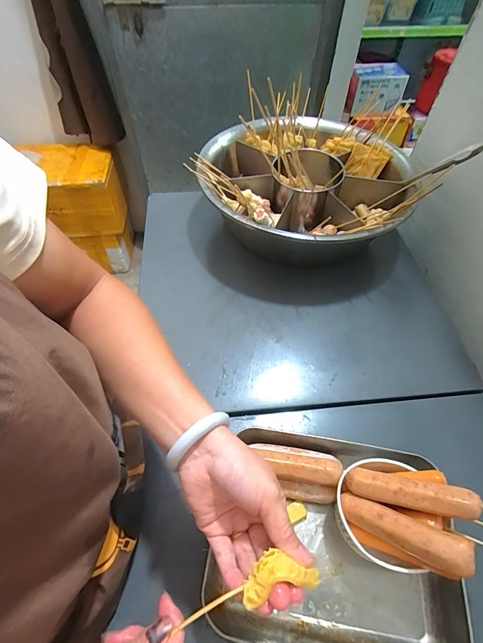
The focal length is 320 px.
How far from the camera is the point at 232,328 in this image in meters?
0.544

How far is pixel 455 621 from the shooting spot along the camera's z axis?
1.024ft

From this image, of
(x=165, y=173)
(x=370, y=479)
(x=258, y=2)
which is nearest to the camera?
(x=370, y=479)

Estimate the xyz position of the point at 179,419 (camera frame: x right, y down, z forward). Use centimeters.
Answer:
(-5.5, 8.7, 28.7)

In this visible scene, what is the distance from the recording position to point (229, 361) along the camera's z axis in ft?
1.664

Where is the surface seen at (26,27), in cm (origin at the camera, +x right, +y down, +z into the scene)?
(-73.2, -99.9, 109.8)

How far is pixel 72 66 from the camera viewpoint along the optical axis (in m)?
1.156

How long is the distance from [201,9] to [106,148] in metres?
0.642

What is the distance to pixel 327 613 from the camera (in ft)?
1.107

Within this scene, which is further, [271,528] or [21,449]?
[271,528]

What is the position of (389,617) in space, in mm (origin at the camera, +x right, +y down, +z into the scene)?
(154, 310, 338)

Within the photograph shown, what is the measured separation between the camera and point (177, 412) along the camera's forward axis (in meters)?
0.288

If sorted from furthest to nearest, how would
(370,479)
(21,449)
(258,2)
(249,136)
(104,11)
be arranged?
(258,2)
(104,11)
(249,136)
(370,479)
(21,449)

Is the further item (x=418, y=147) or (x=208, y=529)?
(x=418, y=147)

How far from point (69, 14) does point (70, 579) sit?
1487 millimetres

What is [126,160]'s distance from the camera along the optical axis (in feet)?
4.678

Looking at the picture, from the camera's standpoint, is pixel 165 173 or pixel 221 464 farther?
pixel 165 173

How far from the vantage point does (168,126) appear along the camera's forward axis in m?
1.276

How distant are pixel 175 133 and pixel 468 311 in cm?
121.1

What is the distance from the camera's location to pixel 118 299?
329mm

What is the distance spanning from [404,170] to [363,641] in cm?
75.8

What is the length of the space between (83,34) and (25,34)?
224 millimetres

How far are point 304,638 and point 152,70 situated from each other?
58.41 inches
